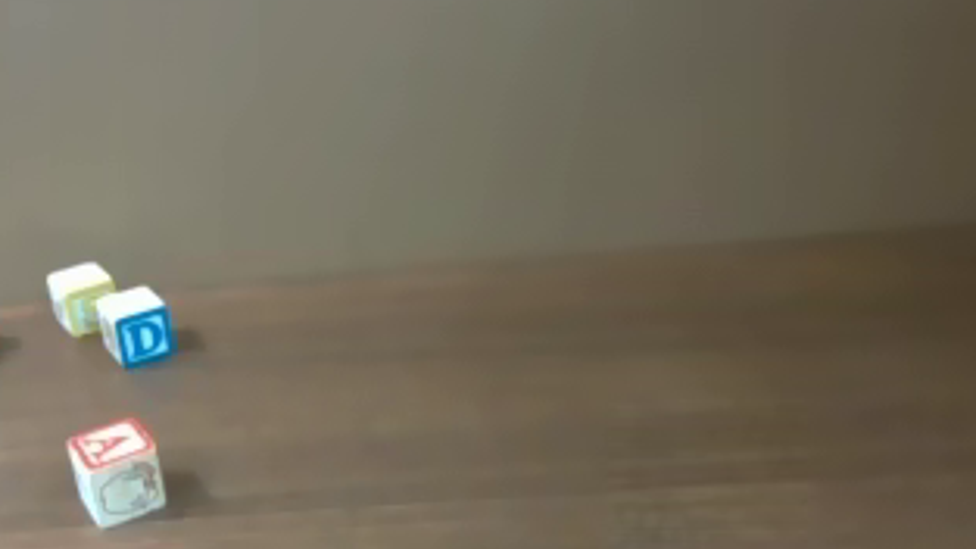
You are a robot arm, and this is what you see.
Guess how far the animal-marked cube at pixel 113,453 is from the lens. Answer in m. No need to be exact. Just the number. 0.42
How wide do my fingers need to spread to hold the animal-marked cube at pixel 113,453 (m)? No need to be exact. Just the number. 0.03
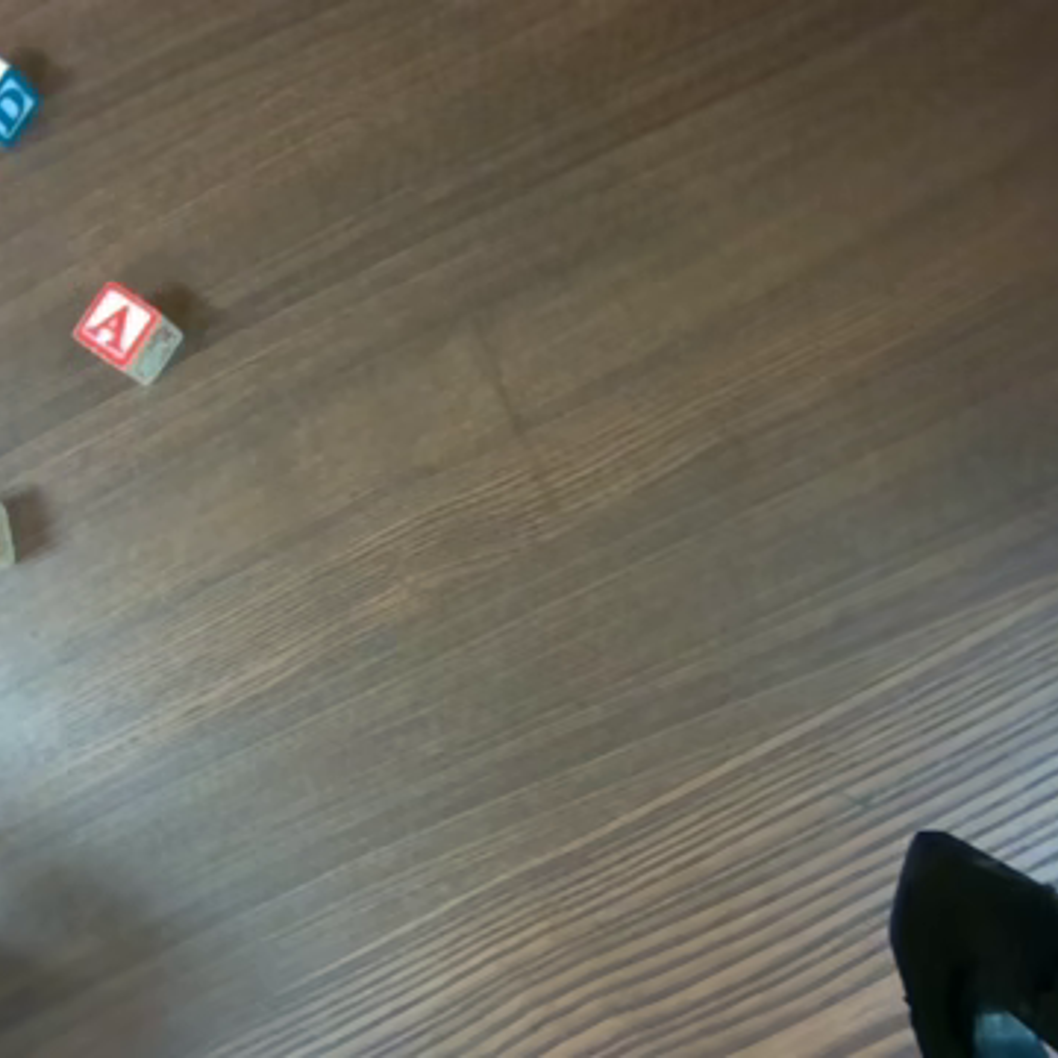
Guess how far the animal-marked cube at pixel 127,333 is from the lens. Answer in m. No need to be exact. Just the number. 0.41
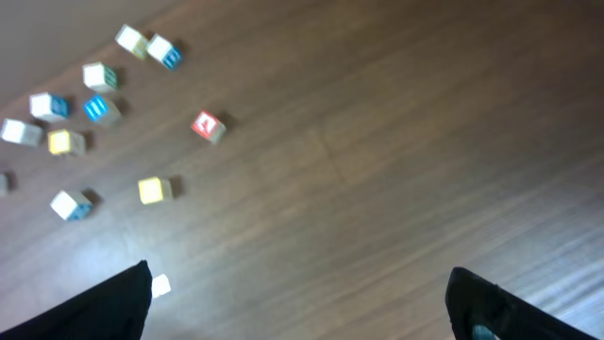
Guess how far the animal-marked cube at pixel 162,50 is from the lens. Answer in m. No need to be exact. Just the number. 0.45
